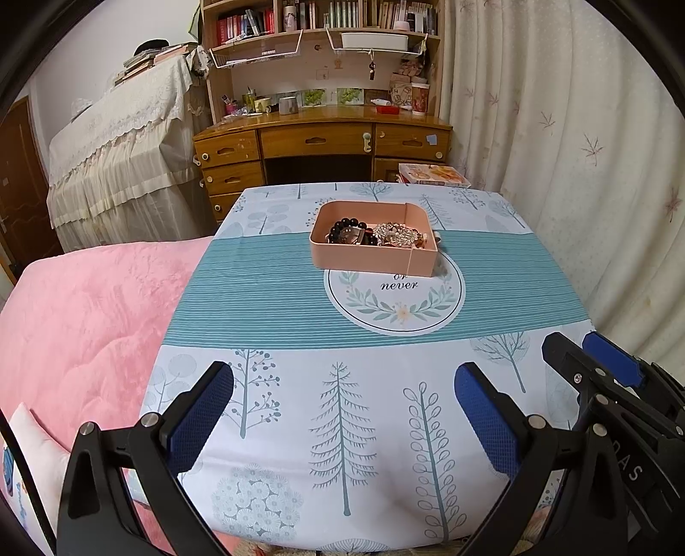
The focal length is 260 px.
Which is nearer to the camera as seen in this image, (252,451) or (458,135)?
(252,451)

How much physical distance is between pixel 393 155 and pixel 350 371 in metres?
1.046

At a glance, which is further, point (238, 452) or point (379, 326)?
point (379, 326)

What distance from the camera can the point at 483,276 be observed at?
37.1cm

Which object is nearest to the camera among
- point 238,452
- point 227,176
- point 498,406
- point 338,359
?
point 498,406

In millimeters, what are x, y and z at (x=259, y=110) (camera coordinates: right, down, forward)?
(-456, -1006, 1174)

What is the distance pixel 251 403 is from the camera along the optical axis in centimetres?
25.0

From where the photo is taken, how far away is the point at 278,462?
208 mm

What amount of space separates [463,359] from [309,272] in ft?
0.794

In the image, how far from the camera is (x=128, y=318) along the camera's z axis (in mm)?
484

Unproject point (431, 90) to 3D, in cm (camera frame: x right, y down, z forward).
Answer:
(48.2, -107.3, 104.4)

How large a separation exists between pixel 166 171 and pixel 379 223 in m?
1.139

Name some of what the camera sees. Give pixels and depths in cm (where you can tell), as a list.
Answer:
- pink tray (373,259): 36.3 cm
- pink blanket (85,308)
- printed box (433,173): 89.1 cm
- dark bead bracelet (349,225)

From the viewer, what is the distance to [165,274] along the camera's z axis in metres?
0.578

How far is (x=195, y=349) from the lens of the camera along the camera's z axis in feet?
0.968

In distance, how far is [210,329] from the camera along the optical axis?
317 millimetres

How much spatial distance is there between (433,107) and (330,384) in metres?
1.395

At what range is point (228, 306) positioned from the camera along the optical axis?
1.126 ft
